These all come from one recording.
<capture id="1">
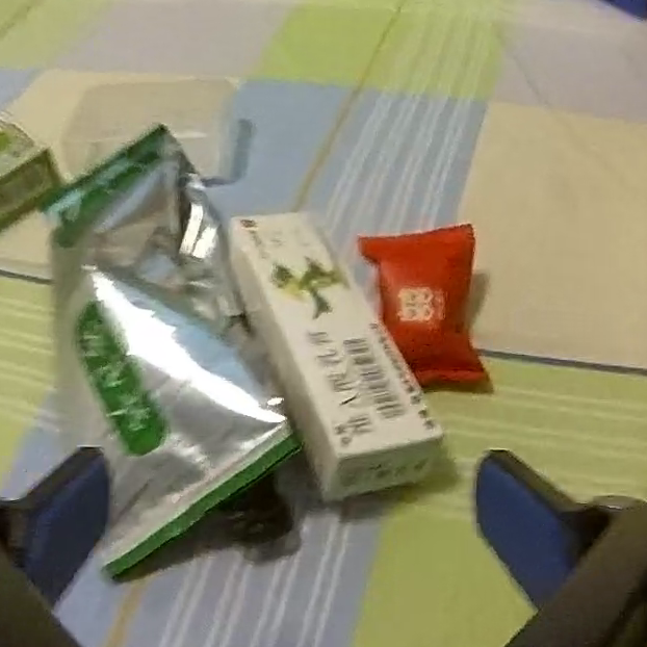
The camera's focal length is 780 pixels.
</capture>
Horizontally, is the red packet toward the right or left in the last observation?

right

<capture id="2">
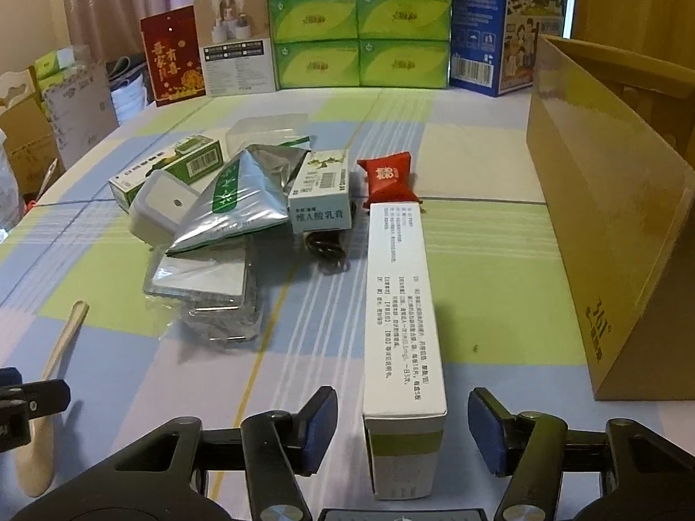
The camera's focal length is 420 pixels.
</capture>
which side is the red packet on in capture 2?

left

